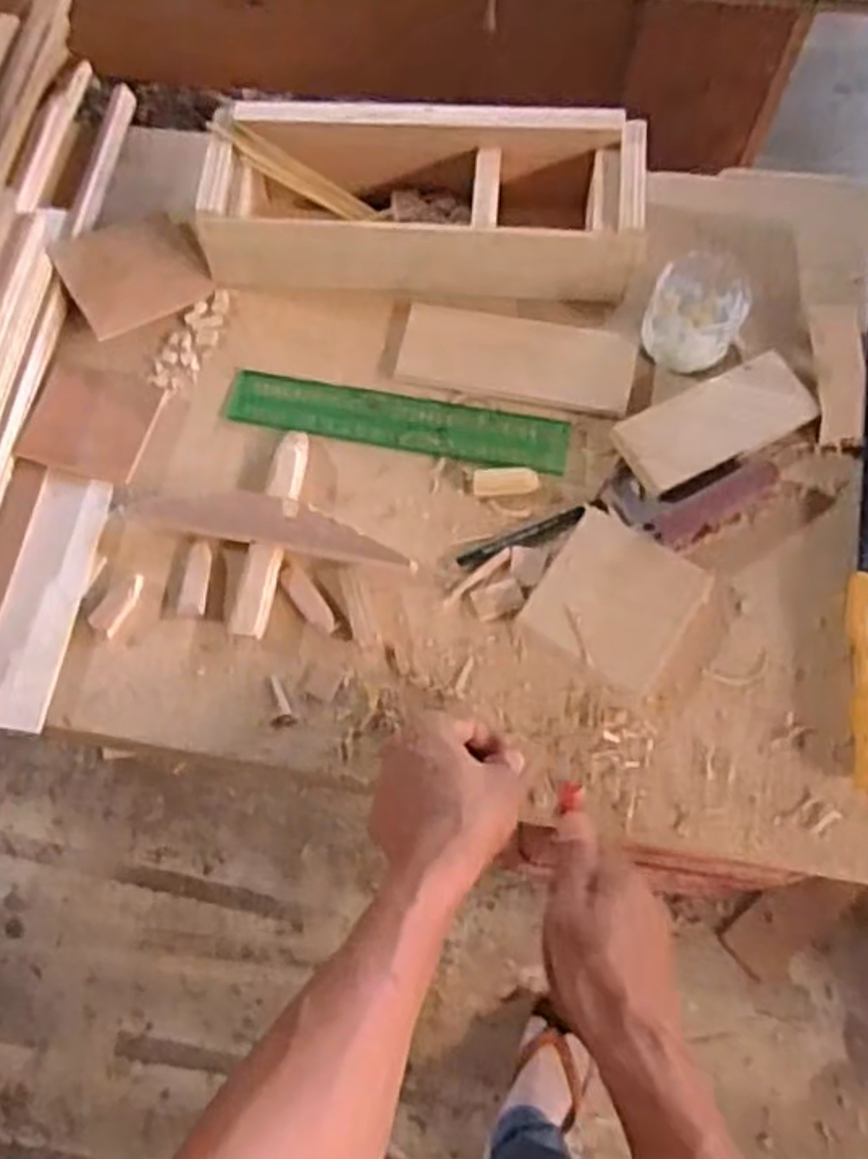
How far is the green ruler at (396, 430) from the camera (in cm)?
67.6
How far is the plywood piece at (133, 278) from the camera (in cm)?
72.0
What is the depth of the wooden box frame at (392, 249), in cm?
69.5
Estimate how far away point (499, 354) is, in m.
0.681
